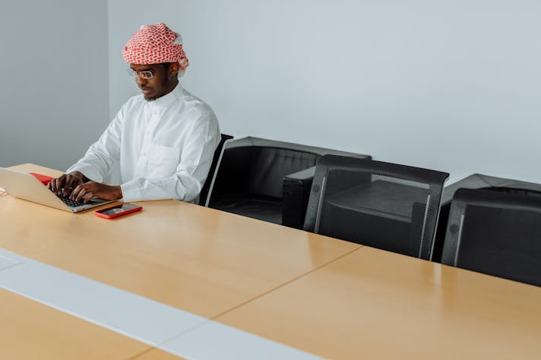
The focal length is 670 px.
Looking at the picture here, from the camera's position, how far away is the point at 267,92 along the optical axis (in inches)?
178

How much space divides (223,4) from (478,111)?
193 centimetres

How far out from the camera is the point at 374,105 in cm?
409

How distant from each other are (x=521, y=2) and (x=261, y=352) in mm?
2712

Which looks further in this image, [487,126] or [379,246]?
[487,126]

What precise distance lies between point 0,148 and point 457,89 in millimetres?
3086

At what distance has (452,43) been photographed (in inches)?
148

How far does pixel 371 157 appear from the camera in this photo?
414cm

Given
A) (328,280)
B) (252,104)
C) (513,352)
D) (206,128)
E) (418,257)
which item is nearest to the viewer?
(513,352)

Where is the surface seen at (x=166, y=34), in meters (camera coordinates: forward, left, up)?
(2.99, 0.47, 0.65)

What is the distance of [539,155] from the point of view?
11.7 ft

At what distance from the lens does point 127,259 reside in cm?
214

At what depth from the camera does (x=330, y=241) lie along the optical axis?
94.4 inches

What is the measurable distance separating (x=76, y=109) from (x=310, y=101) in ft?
6.41

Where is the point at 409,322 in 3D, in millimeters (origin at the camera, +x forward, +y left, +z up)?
(1773, -371, -382)

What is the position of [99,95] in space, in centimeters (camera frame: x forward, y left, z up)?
(534, 137, 67)

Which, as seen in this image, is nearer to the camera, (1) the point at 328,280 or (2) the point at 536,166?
(1) the point at 328,280

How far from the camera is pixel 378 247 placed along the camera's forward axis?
2566 mm

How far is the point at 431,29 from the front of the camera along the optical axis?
381 cm

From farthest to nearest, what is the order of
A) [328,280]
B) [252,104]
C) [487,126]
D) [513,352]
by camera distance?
1. [252,104]
2. [487,126]
3. [328,280]
4. [513,352]

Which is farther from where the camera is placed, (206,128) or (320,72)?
(320,72)

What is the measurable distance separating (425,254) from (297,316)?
0.83m

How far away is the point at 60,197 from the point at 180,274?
0.94m
